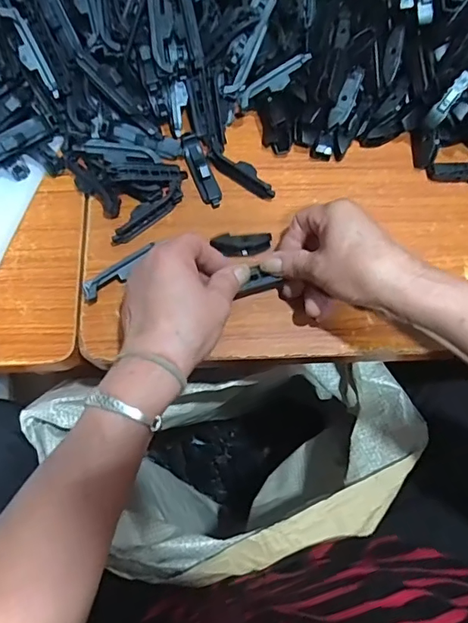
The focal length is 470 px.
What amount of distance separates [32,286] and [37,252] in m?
0.030

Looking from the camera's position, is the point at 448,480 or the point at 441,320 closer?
the point at 441,320

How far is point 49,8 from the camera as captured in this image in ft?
1.276

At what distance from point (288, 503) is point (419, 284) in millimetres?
363

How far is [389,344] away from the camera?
1.288ft

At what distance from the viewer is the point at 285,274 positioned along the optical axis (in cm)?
37.9

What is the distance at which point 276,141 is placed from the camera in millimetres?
436

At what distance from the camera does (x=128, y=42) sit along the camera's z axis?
0.395 m

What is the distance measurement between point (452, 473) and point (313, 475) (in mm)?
166

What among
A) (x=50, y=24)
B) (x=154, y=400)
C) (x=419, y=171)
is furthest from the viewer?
(x=419, y=171)

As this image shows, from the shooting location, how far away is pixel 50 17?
0.390 m

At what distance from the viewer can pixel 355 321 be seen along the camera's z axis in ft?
1.302

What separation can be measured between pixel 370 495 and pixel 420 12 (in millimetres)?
421

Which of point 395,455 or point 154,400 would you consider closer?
point 154,400

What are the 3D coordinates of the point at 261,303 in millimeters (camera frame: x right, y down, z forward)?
(24, -7, 402)

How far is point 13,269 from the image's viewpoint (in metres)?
0.402

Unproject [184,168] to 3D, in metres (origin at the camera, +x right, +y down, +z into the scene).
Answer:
(-0.046, -0.132, 0.435)

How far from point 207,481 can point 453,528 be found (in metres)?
0.471

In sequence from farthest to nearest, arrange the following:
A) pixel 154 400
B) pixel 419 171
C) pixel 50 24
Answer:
pixel 419 171
pixel 50 24
pixel 154 400

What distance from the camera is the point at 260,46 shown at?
0.421m

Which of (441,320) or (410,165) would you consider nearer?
(441,320)

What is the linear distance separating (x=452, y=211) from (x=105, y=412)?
351mm

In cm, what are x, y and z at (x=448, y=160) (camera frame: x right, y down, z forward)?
(20.8, -14.6, 45.6)
